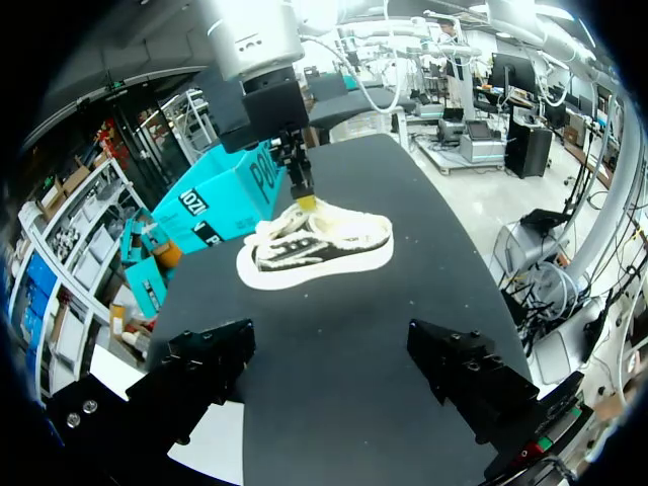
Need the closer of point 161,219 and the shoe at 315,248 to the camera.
the shoe at 315,248
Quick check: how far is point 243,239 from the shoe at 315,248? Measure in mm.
252 mm
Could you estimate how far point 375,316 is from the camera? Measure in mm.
269 mm
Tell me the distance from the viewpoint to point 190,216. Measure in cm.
40.5 cm
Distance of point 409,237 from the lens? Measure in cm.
34.1 cm
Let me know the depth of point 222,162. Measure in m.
0.698 m
